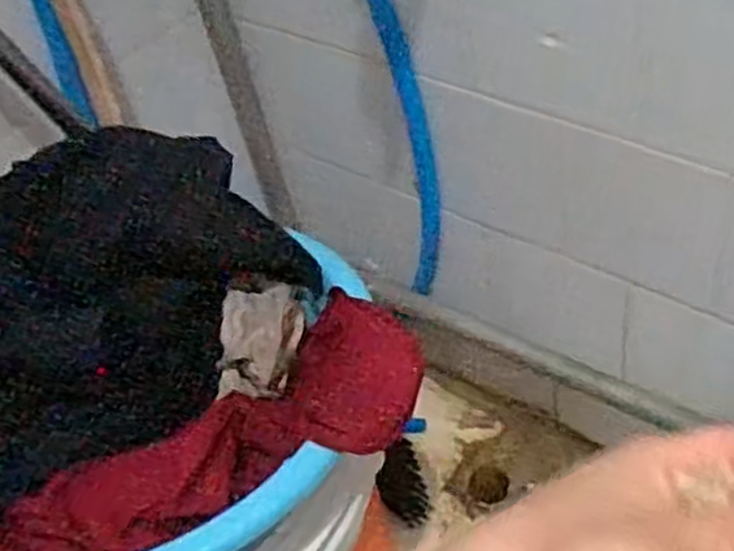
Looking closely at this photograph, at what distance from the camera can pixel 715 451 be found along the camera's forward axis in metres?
0.305

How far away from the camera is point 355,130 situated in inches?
34.73

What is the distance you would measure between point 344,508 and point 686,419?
34.3 centimetres

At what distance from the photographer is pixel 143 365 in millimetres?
610

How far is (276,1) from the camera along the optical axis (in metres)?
0.823

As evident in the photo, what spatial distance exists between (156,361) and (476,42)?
1.075 ft

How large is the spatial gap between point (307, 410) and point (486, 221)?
0.921 ft

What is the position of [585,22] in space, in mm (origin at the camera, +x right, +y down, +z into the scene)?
(155, -180, 602)

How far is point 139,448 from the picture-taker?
1.953 ft

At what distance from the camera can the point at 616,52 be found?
60.3 centimetres

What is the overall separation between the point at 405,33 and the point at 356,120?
0.198 metres

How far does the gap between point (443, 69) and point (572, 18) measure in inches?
4.83

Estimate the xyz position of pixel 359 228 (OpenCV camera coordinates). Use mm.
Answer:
(-5, -50, 930)

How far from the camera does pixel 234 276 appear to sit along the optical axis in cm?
63.8

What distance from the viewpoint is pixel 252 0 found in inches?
32.58

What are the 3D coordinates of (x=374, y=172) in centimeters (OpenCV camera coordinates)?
(1.1, -10.6, 90.0)

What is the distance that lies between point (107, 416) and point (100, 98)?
30.4 cm

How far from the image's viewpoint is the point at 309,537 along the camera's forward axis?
58.9 cm
